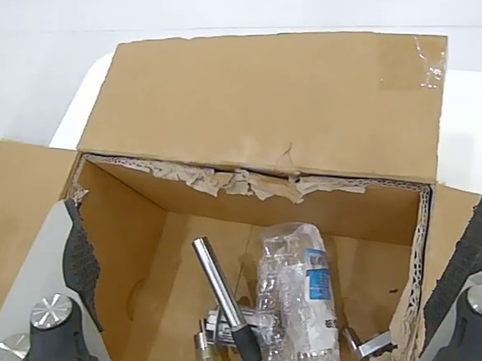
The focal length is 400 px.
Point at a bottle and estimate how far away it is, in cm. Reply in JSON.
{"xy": [295, 302], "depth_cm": 34.8}
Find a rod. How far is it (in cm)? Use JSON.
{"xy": [225, 296], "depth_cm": 36.2}
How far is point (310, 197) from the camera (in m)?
0.326
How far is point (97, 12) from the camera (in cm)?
180.2
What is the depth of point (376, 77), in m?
0.290
